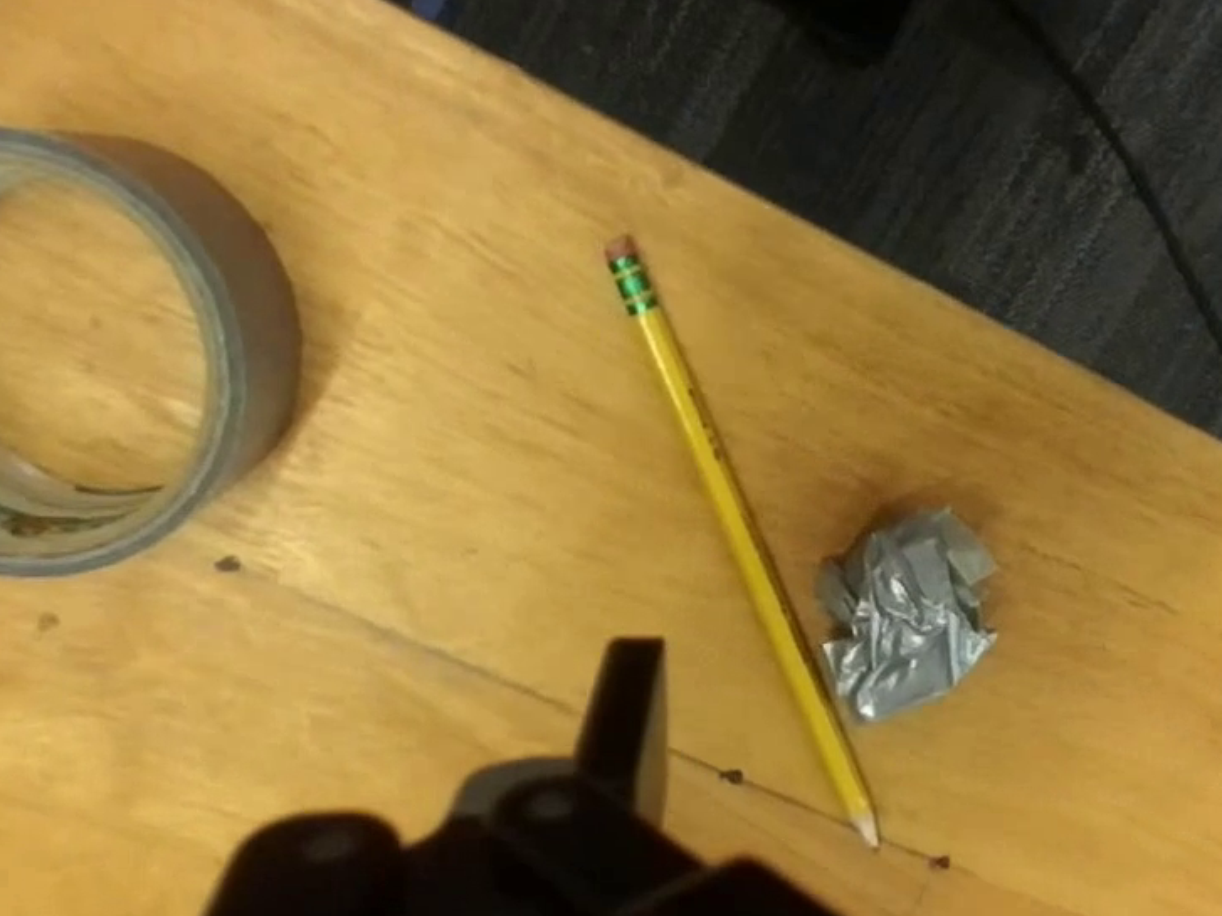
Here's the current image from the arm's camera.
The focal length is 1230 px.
If the camera turned away from the tape roll by mistake, from which edge of the view would the tape roll leave, left or right? Answer: left
Splitting the image down the middle and listing items per half, on which half's list, left or right, does the tape roll not appear? Answer: right
